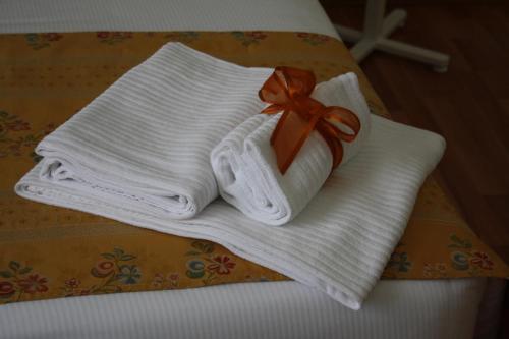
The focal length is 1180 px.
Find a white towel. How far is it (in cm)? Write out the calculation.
Pixel: (293, 248)
Endpoints: (61, 126), (406, 221)
Apparent size = sqrt((406 - 61)^2 + (221 - 126)^2) = 358 px
Physical size ≈ 48.3 cm
Depth = focal length * physical size / apparent size = 1180 * 48.3 / 358 = 159.2 cm
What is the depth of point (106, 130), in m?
1.625
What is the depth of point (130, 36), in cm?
205.8
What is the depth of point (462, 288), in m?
1.559
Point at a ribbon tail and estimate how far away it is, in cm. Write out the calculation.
Pixel: (290, 137)
Endpoints: (279, 170), (298, 114)
Apparent size = sqrt((298 - 279)^2 + (170 - 114)^2) = 59 px
Physical size ≈ 7.9 cm
Depth = focal length * physical size / apparent size = 1180 * 7.9 / 59 = 158.0 cm
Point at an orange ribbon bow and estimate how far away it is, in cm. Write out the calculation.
Pixel: (303, 116)
Endpoints: (268, 78), (342, 157)
Apparent size = sqrt((342 - 268)^2 + (157 - 78)^2) = 108 px
Physical size ≈ 14.7 cm
Depth = focal length * physical size / apparent size = 1180 * 14.7 / 108 = 160.6 cm
